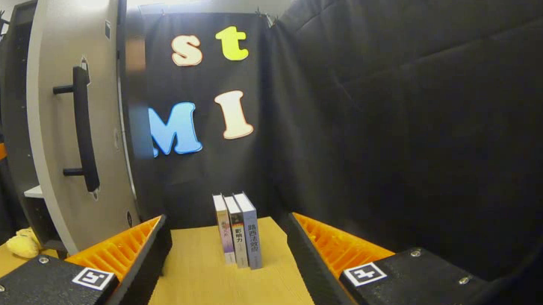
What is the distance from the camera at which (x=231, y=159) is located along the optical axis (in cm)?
122.8

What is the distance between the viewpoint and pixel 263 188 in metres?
1.282

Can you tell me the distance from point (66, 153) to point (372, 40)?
0.859 metres

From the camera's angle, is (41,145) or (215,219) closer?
(41,145)

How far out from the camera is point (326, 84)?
0.981 metres

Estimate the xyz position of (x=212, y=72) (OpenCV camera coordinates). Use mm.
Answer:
(-326, -508, 1234)

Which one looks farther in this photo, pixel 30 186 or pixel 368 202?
pixel 368 202

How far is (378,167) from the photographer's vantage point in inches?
31.22

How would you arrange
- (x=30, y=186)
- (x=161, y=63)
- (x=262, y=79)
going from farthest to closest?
(x=262, y=79) → (x=161, y=63) → (x=30, y=186)

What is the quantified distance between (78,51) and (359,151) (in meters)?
0.902

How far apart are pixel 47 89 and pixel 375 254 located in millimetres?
291

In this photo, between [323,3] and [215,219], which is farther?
[215,219]

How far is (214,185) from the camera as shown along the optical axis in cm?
119.3

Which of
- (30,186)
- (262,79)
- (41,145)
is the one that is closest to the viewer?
(41,145)

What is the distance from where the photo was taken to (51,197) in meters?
0.149

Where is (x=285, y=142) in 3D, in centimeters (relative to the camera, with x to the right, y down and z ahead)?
(7.4, -5.5, 122.3)

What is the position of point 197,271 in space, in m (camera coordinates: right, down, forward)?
(-0.207, 0.445, 0.652)

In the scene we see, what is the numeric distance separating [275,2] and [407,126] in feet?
10.387

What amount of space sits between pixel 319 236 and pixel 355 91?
31.88 inches

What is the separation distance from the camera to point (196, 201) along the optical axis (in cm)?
115.9

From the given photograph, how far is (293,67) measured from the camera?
1.198 metres

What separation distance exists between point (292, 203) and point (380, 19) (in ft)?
3.290

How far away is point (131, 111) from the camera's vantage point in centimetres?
48.5
